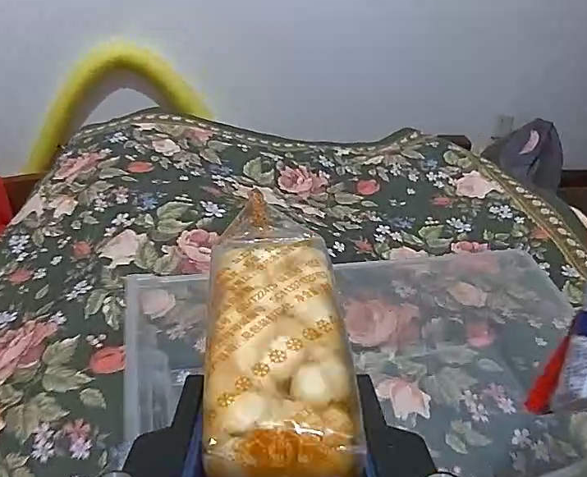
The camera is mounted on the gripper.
Q1. So how far away from us is the surface at (x=40, y=2) in this picture? Use centimeters. Reply in plain English.
A1. 111.4 centimetres, roughly.

Q2. I'm wondering how far the surface at (x=349, y=112) is from the surface at (x=476, y=407). Use centimeters. Reply in plain English.
A2. Approximately 133.2 centimetres.

Q3. From this vantage point, how far off is the surface at (x=476, y=407)? Use centimeters. Reply in plain English.
A3. The surface at (x=476, y=407) sits about 29.5 centimetres away.

Q4. How much more distant than the surface at (x=264, y=378) is the surface at (x=25, y=17)? Use centimeters. Reply in plain English.
A4. 102.7 centimetres behind.

Q5. For my depth test, please say which of the surface at (x=144, y=364) and the surface at (x=43, y=289) is the farther object. Reply in plain English.
A5. That would be the surface at (x=43, y=289).

